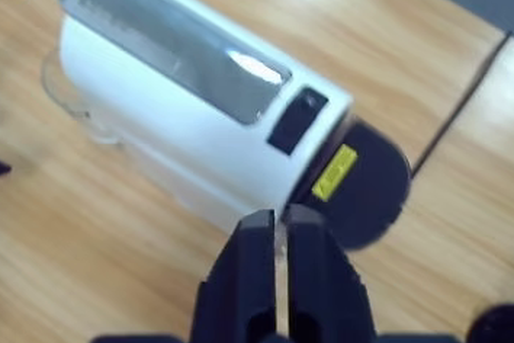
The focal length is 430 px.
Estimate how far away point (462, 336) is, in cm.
46.7
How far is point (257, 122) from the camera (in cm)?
27.0
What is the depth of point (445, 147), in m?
0.51
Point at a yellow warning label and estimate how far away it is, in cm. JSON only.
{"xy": [344, 156], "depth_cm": 32.3}
